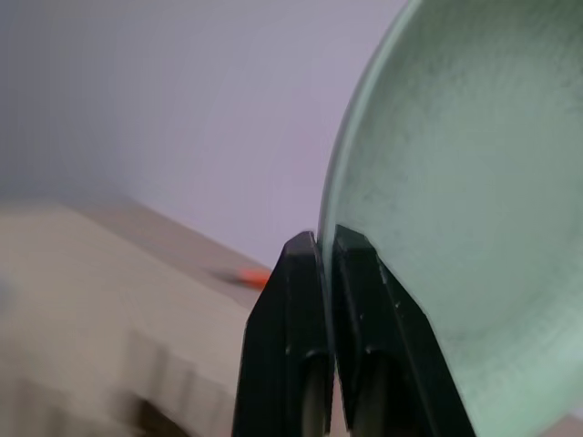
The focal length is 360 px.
Distance of pixel 490,170 from the lens? Measure in millimeters. about 119 millimeters
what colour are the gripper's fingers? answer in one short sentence the gripper's fingers are black.
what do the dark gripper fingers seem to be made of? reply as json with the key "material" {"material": "plastic"}
Camera-to-pixel 347,400 range? Measure in millimeters. about 65 millimeters
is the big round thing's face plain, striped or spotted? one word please plain
What's the length of the vector from the round pale mint green plate at 465,237 to pixel 543,18? Measure in millimeters. about 71 millimeters
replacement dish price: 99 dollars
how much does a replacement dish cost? 99 dollars
